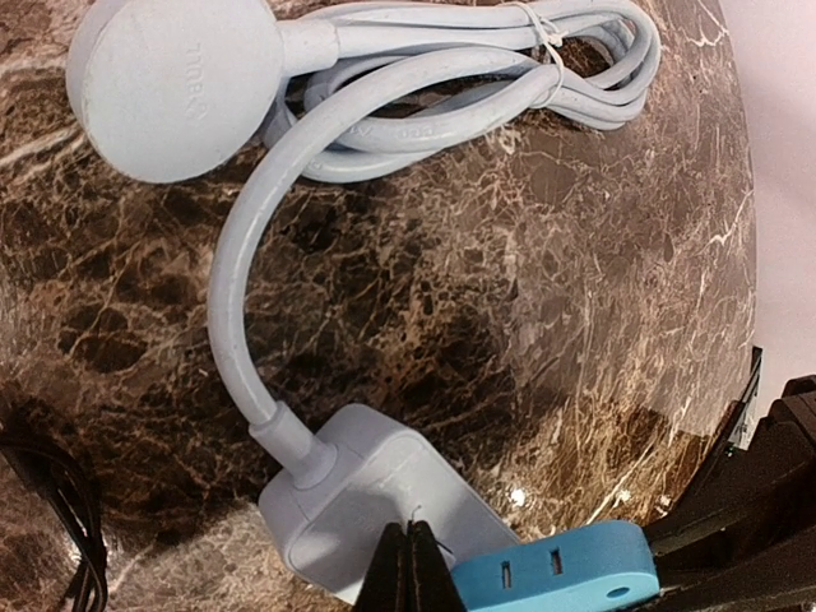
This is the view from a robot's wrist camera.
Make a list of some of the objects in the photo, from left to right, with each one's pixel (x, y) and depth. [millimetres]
- black cable: [45, 468], 70 mm
- white extension cord: [165, 91], 55 mm

